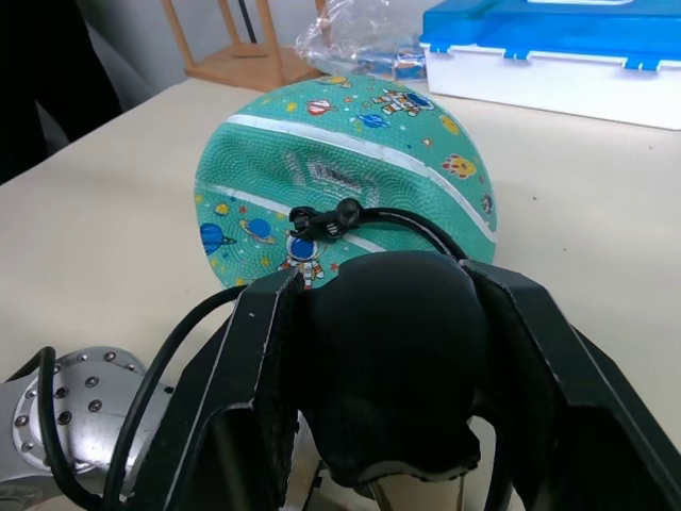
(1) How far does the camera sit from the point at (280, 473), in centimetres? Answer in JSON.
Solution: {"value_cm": 6.8}
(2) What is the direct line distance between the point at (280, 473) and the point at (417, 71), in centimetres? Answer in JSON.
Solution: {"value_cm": 57.0}
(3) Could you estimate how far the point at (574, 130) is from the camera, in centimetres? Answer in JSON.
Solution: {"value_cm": 41.0}
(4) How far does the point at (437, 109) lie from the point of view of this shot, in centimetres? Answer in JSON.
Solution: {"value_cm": 21.4}
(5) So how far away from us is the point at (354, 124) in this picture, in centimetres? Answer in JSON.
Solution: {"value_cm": 19.3}
